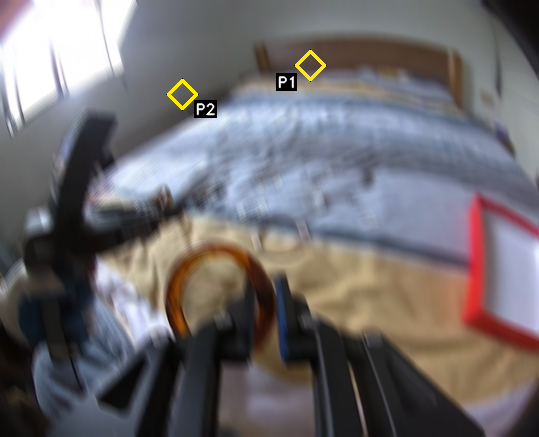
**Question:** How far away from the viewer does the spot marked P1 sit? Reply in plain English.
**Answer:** The camera sees the spot marked P1 at a depth of 52.7 inches.

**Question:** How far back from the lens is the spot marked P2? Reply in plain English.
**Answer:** The distance between the camera and the spot marked P2 comes out to 56.7 inches.

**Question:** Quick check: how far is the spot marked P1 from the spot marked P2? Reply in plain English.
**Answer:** Going straight from the spot marked P1 to the spot marked P2 covers 44.8 inches.

